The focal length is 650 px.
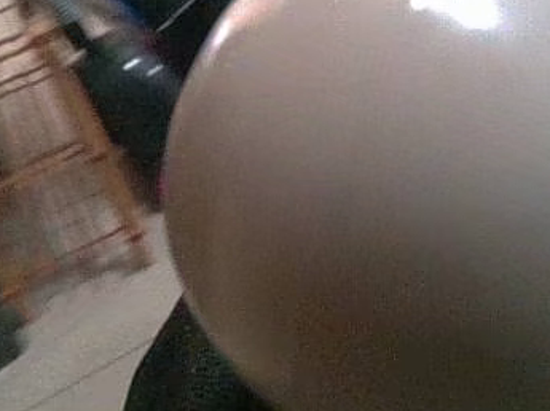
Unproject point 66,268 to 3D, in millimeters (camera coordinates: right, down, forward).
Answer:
(-341, 103, 1096)

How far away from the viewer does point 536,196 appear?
4.4 cm

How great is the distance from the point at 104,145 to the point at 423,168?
2.849 ft

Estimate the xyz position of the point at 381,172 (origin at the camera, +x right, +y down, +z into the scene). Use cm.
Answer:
(0.7, -0.2, 4.5)

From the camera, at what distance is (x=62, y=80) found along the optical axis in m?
0.793

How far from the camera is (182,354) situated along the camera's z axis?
6.6cm

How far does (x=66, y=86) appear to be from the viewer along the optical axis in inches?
31.54

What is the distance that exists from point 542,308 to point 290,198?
20 millimetres

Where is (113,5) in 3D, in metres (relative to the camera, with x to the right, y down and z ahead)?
(-0.255, -0.319, 1.035)

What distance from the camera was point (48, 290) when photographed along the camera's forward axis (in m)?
1.071

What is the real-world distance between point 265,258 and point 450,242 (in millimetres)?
14

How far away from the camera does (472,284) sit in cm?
4.6

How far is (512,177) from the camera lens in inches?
1.73

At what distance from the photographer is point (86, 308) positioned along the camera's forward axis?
3.391ft

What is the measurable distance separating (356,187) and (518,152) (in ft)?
0.037

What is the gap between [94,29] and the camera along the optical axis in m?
0.996
